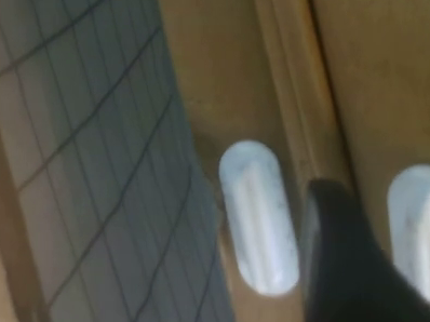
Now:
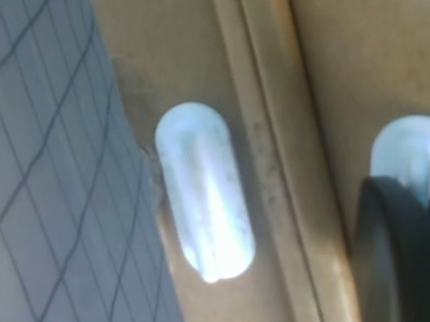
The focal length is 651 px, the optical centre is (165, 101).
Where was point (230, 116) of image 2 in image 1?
[281, 153]
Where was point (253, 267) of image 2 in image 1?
[298, 285]
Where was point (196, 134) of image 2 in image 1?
[252, 166]
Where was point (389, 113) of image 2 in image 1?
[410, 152]
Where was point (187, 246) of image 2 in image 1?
[242, 264]
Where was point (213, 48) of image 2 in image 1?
[267, 96]
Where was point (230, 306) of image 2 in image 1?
[279, 318]
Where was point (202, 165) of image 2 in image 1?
[256, 192]
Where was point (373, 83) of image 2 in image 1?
[396, 127]
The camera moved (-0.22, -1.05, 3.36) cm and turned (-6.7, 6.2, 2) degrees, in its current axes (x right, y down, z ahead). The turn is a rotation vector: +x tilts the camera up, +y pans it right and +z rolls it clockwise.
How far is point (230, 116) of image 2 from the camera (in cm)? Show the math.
Same point in image 1: (281, 153)
Lens distortion: small
With the camera's turn undone = (281, 153) rotated by (6.7, -6.2, -2) degrees = (210, 74)
Shift in y = 74 - 116 = -42 px
Pixels from centre = 74 - 101 = -27 px
Depth = (focal length * move down - pixels from centre * move ahead) / shift = (651 * (-1.05) - (-27) * 3.36) / (-42) = (-683.55 - (-90.72)) / (-42) = -592.83 / (-42) = 14.1 cm
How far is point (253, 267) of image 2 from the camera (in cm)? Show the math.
Same point in image 1: (298, 285)
Lens distortion: small
With the camera's turn undone = (298, 285) rotated by (6.7, -6.2, -2) degrees = (228, 199)
Shift in y = 199 - 267 = -68 px
Pixels from centre = 199 - 101 = 98 px
Depth = (focal length * move down - pixels from centre * move ahead) / shift = (651 * (-1.05) - 98 * 3.36) / (-68) = (-683.55 - 329.28) / (-68) = -1012.83 / (-68) = 14.9 cm
